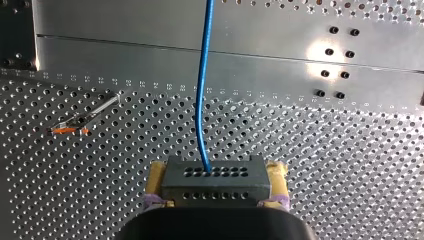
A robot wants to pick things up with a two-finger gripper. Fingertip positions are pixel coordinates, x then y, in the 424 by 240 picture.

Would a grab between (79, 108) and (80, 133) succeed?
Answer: Yes

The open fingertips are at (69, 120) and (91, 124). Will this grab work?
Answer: No

